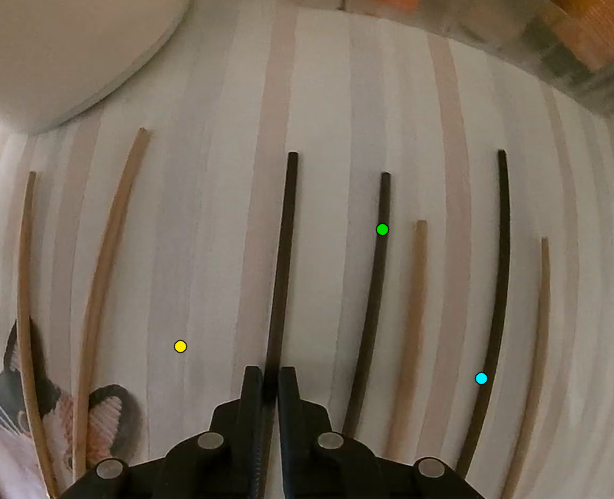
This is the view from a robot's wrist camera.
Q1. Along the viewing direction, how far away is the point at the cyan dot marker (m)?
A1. 0.121

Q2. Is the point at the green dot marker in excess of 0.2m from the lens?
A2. no

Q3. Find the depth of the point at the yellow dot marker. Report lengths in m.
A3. 0.119

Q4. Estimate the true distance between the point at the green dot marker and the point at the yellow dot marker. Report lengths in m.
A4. 0.093

